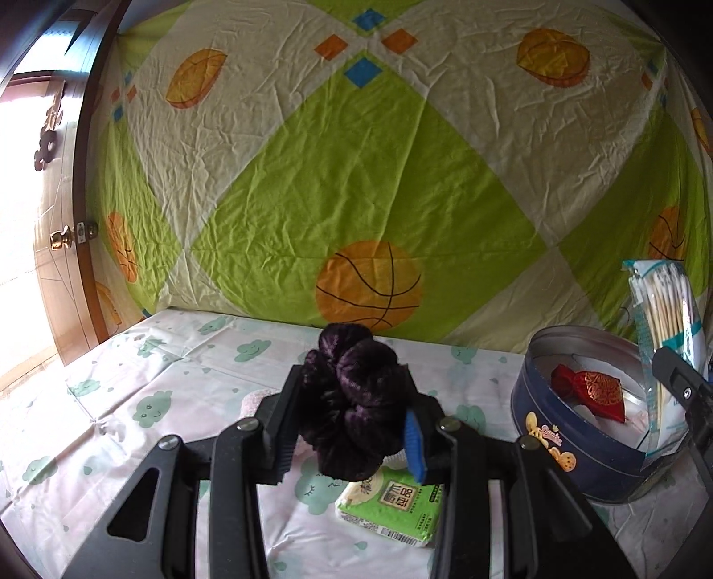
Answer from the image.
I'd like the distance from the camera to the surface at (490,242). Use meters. 0.299 meters
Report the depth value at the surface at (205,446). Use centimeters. 6.9 centimeters
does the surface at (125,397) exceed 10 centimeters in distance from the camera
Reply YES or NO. YES
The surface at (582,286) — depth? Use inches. 11.9 inches
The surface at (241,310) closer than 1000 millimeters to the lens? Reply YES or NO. YES
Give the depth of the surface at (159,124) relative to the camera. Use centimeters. 32.6 centimeters
